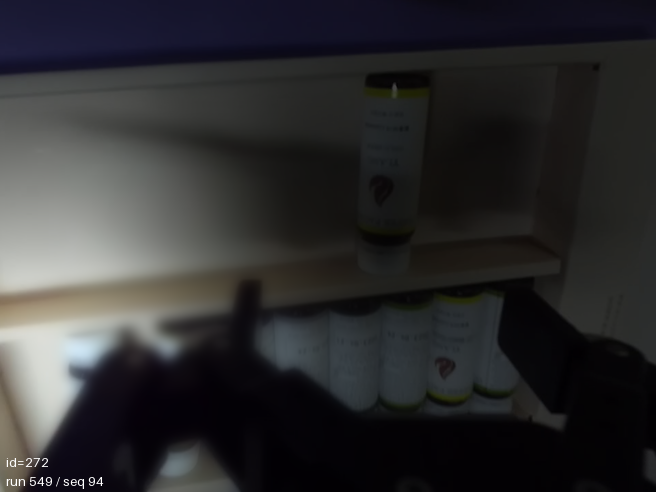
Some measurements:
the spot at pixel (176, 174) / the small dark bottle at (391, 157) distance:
83 mm
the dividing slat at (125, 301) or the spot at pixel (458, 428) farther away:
the dividing slat at (125, 301)
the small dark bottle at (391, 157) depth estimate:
192 mm
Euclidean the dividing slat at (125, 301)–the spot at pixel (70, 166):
57 mm
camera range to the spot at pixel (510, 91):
214 mm
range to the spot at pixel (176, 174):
193 mm
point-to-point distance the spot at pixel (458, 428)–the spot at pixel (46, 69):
173 mm
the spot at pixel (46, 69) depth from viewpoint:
170 mm
